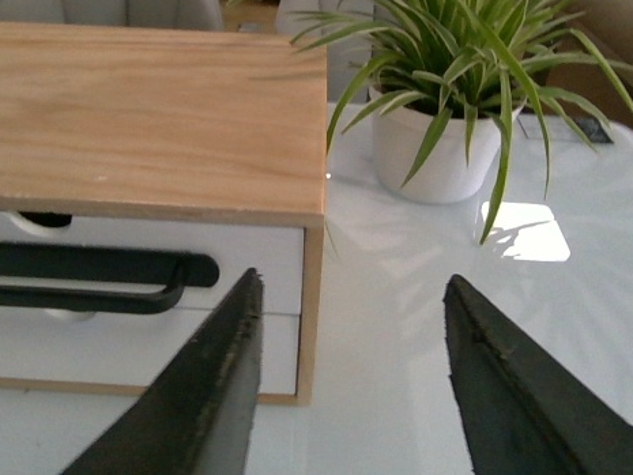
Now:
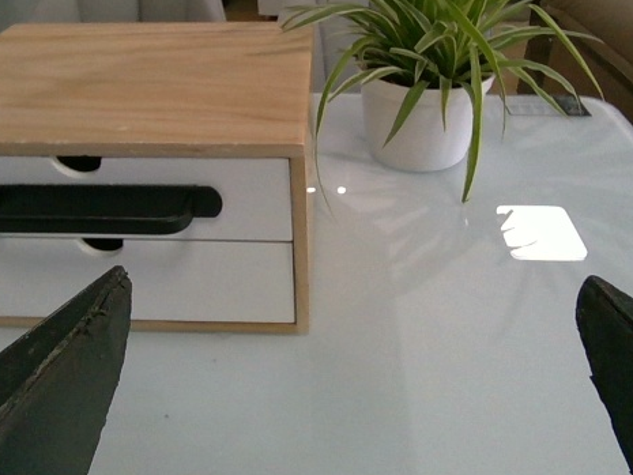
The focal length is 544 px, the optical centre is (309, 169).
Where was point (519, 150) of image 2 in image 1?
[537, 180]
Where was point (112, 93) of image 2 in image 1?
[89, 125]
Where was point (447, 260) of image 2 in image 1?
hidden
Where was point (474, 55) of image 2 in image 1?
[505, 81]
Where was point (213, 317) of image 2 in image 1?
hidden
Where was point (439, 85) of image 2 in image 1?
[463, 113]
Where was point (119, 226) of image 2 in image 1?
[91, 301]
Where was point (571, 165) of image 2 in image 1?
[593, 201]
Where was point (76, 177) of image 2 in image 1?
[40, 235]
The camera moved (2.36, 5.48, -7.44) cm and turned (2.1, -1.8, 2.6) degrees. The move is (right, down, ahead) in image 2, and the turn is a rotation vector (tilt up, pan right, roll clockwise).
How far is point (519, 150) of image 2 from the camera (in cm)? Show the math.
Match in image 1: (537, 180)
Lens distortion: small
Corrected for the turn = (537, 180) rotated by (-2.1, 1.8, -2.6) degrees = (558, 189)
Parallax in x = 558 - 519 = 39 px
Pixels from centre = 558 - 309 = 249 px
Depth = (focal length * move right - pixels from centre * move ahead) / parallax = (544 * 2.36 - 249 * (-7.44)) / 39 = (1283.84 - (-1852.56)) / 39 = 3136.4 / 39 = 80.4 cm
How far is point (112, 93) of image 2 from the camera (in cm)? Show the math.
Match in image 1: (89, 125)
Lens distortion: small
Corrected for the turn = (89, 125) rotated by (-2.1, 1.8, -2.6) degrees = (108, 155)
Parallax in y = 155 - 93 = 62 px
Pixels from centre = 155 - 169 = -14 px
Depth = (focal length * move down - pixels from centre * move ahead) / parallax = (544 * 5.48 - (-14) * (-7.44)) / 62 = (2981.12 - 104.16) / 62 = 2876.96 / 62 = 46.4 cm
